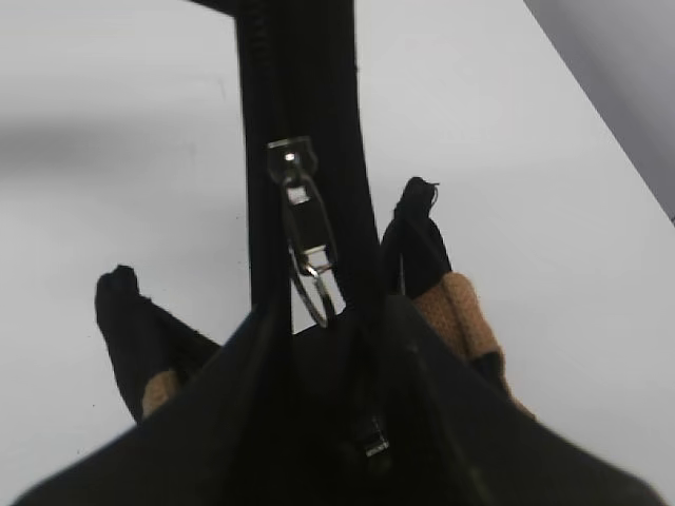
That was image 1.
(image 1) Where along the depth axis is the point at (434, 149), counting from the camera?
0.442 m
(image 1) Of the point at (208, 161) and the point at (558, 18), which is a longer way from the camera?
the point at (558, 18)
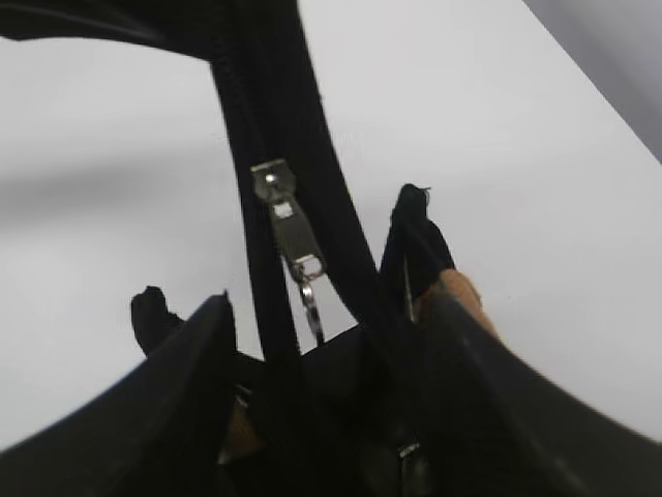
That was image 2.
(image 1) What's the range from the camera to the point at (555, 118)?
0.472 m
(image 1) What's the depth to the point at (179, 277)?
0.362 m
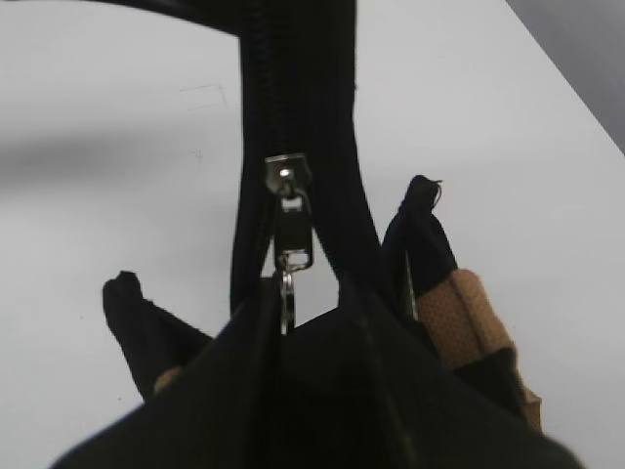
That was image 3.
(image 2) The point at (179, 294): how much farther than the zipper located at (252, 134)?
0.260 m
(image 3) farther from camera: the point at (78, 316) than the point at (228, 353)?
yep
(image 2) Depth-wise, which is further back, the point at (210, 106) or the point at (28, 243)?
the point at (210, 106)
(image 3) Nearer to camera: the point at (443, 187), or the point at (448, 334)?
the point at (448, 334)
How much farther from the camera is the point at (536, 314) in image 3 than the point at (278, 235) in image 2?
0.217 m
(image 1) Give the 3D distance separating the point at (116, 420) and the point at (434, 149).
0.311 m
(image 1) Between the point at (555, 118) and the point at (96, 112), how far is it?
0.396 m
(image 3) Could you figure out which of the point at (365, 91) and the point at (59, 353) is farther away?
the point at (365, 91)
